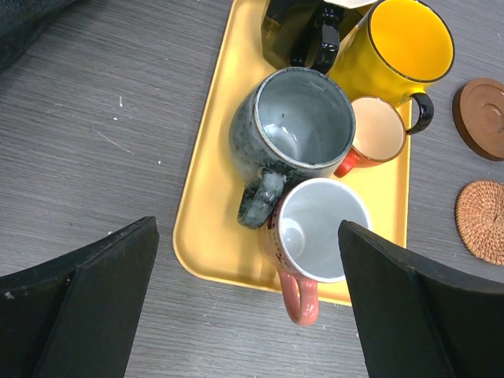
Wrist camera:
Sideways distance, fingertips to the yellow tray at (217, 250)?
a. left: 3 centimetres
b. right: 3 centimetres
a
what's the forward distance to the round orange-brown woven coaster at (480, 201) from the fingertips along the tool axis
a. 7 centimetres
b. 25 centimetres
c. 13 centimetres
c
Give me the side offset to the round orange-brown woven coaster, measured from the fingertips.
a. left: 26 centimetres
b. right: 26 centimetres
b
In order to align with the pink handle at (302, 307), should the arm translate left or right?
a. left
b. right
b
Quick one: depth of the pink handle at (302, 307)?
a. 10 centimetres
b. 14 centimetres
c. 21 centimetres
c
